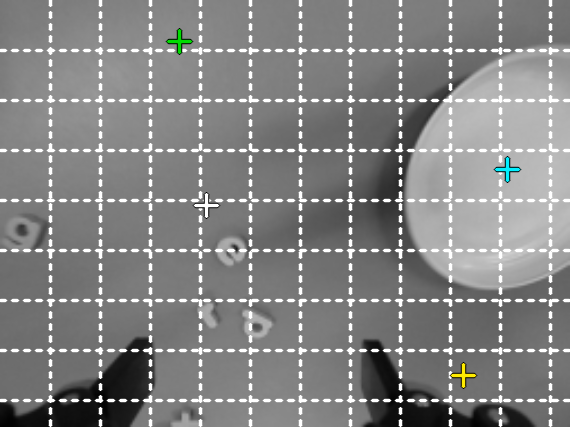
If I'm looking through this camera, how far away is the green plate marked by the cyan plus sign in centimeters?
Roughly 31.0 cm from the viewpoint.
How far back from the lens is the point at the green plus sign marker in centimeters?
Depth: 26.6 cm.
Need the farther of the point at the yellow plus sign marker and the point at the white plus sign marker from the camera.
The point at the yellow plus sign marker, I'd say.
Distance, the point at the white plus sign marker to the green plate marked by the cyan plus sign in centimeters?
Just about 26.2 cm.
